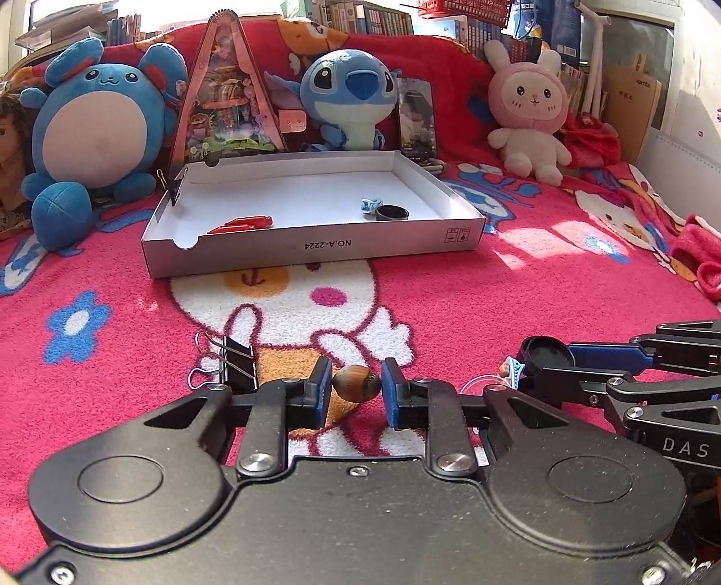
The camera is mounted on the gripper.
Q1. Find the nut and give the pixel. Write 'missing' for anything that's not in the picture.
A1. <357, 383>

Q2. How far does the spot at pixel <174, 98> lie from the point of view of this shot?
A2. Around 359 mm

Q3. Would you say the spot at pixel <544, 366> or the spot at pixel <238, 330> is farther from the camera?
A3. The spot at pixel <238, 330>

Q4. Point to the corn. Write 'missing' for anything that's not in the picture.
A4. missing

